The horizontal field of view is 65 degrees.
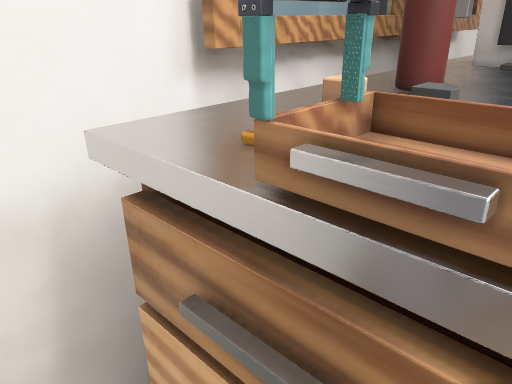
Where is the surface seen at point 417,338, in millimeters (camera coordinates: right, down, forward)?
(105, 95, 259)

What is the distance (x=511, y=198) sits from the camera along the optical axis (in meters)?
0.20

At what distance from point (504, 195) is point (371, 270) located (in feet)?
0.31

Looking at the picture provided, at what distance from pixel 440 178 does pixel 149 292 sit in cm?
39.1

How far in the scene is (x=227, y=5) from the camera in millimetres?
780

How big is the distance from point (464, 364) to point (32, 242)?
0.71 metres

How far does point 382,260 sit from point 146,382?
3.135ft

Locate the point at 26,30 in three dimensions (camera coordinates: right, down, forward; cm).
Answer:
(-36.0, -25.3, 62.8)

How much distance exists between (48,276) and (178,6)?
586mm

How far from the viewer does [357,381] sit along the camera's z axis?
0.28m

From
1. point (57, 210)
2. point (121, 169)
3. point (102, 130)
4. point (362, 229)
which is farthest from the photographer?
point (57, 210)

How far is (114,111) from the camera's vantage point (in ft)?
2.52

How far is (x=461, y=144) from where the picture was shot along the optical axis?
37.8 centimetres

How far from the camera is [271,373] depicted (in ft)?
0.99

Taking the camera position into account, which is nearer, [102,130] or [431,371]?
[431,371]

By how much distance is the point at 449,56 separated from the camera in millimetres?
1872

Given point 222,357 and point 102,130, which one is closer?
point 222,357

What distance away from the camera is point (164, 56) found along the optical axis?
0.81 m

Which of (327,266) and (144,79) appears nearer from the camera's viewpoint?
(327,266)

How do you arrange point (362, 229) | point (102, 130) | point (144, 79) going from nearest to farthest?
point (362, 229), point (102, 130), point (144, 79)

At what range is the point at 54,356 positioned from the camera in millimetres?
815

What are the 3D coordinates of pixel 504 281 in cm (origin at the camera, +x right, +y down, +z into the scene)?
(13.4, 4.8, 21.5)

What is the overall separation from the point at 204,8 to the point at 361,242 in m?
0.67
